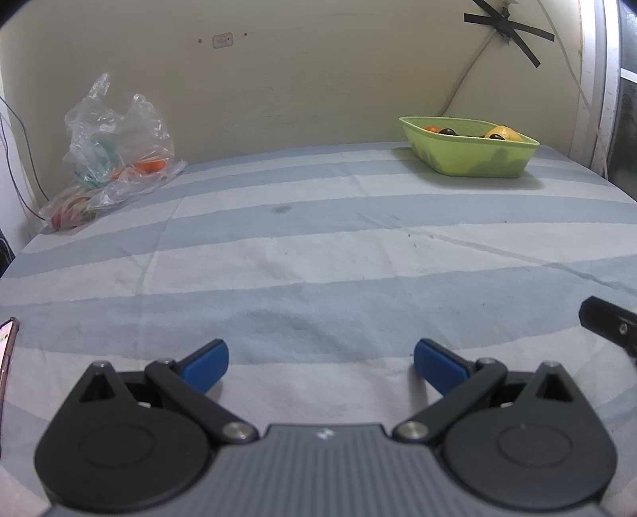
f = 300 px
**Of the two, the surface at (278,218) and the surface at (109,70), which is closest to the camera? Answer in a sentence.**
Pretty sure it's the surface at (278,218).

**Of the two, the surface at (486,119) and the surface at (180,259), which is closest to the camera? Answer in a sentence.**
Pretty sure it's the surface at (180,259).

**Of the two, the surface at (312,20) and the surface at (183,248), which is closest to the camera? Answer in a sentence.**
Pretty sure it's the surface at (183,248).

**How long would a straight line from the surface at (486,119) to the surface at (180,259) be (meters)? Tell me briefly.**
About 0.565 m.

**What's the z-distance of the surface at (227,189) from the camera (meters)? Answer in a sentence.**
The surface at (227,189) sits about 0.340 m away.

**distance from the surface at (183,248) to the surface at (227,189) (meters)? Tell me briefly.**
Just about 0.122 m.

